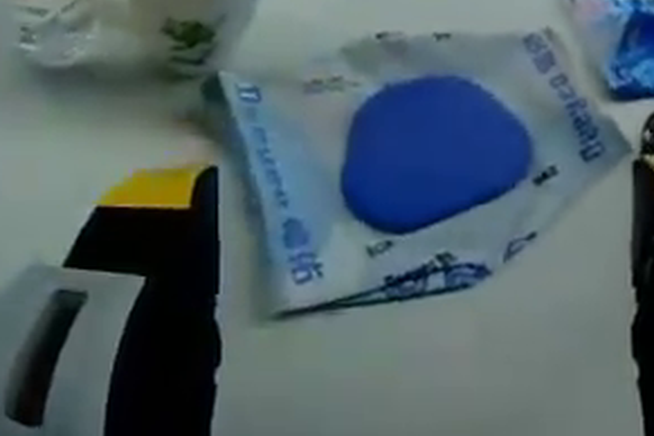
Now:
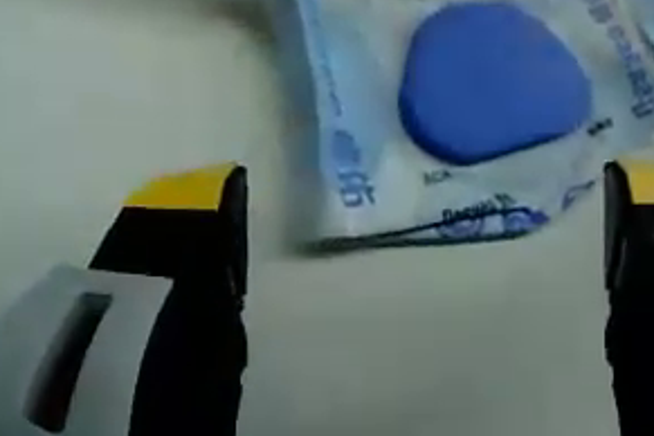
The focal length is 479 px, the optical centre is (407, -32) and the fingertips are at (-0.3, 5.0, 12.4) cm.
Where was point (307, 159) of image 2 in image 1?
[260, 247]
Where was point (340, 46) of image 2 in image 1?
[283, 143]
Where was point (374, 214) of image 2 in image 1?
[323, 287]
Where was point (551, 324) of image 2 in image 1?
[504, 361]
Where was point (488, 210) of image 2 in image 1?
[430, 270]
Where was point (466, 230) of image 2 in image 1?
[411, 289]
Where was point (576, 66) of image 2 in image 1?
[517, 121]
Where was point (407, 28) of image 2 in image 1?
[346, 115]
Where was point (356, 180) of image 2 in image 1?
[305, 260]
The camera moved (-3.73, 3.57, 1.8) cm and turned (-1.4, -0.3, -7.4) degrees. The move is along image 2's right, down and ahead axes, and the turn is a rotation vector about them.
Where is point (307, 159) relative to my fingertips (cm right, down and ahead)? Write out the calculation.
Match in image 1: (260, 247)
Lens distortion: too large to triangulate
Depth by eye ≈ 15.7 cm
Right of the camera ≈ -3.5 cm
Down from the camera ≈ 6.7 cm
Offset = (right, down, depth) − fingertips = (-3.5, 6.7, 15.7) − (-0.3, 5.0, 12.4) = (-3.2, 1.7, 3.3) cm
If I closed now, would that point be between the fingertips? no
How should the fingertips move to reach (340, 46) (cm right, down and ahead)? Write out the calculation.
Match in image 1: (283, 143)
Lens distortion: too large to triangulate
Depth by eye ≈ 18.0 cm
Right of the camera = (x − centre x) × depth ÷ focal length = (340 − 407) × 18.0 ÷ 479 = -2.5 cm
Down from the camera = (y − centre y) × depth ÷ focal length = (46 − (-32)) × 18.0 ÷ 479 = 2.9 cm
Offset = (right, down, depth) − fingertips = (-2.5, 2.9, 18.0) − (-0.3, 5.0, 12.4) = (-2.2, -2.1, 5.6) cm
If I closed now, would that point be between the fingertips? no
